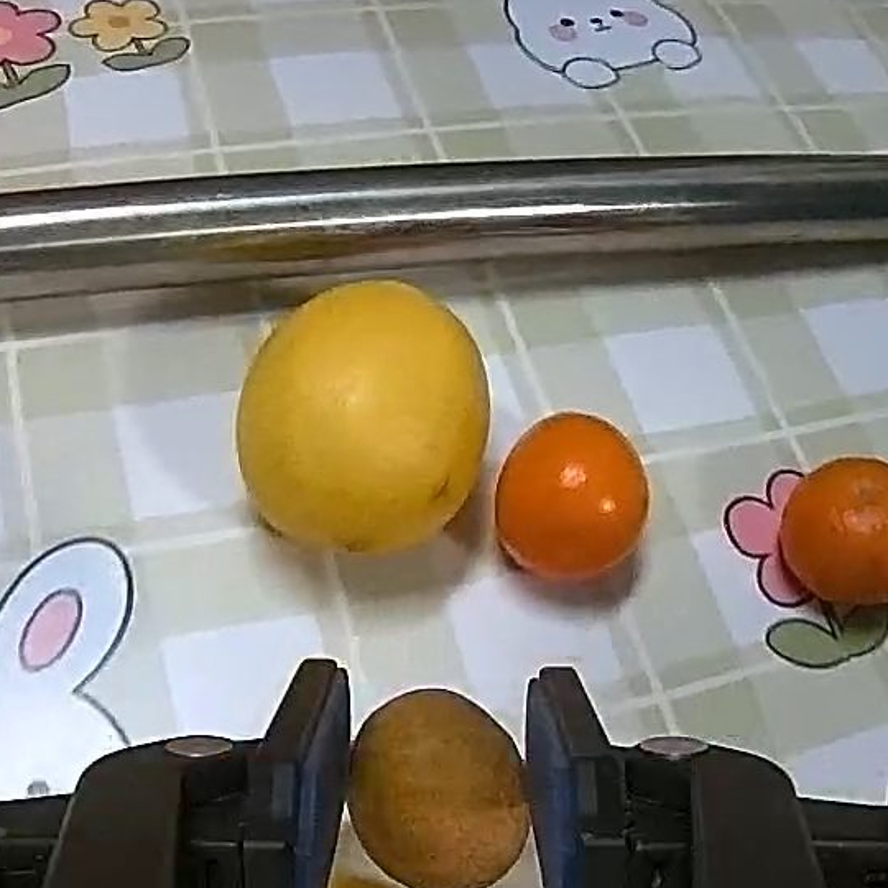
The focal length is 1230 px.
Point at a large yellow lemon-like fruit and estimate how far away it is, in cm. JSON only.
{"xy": [367, 397], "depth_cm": 25.0}
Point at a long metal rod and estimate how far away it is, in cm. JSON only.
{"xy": [147, 234], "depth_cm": 29.5}
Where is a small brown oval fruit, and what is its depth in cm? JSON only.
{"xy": [439, 783], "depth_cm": 13.7}
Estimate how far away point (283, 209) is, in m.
0.30
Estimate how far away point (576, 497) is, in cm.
26.9
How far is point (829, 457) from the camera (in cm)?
32.3
